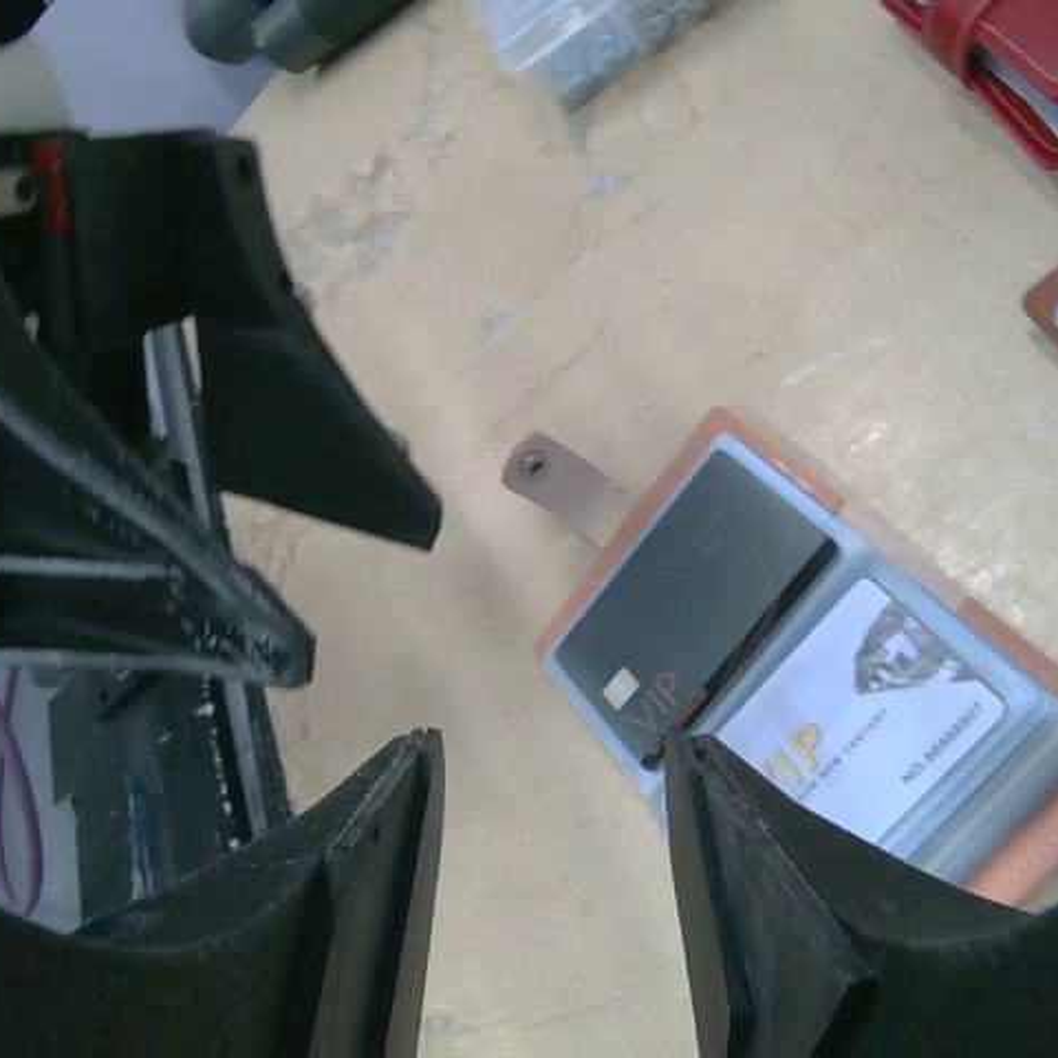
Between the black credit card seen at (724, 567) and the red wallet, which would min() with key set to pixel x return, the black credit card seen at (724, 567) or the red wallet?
the black credit card

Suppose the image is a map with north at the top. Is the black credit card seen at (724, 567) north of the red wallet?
no

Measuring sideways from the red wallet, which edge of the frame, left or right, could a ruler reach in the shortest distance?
right

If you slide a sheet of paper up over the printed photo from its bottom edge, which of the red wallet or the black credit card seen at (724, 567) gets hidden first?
the black credit card

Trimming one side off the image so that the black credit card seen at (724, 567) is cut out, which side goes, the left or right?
right

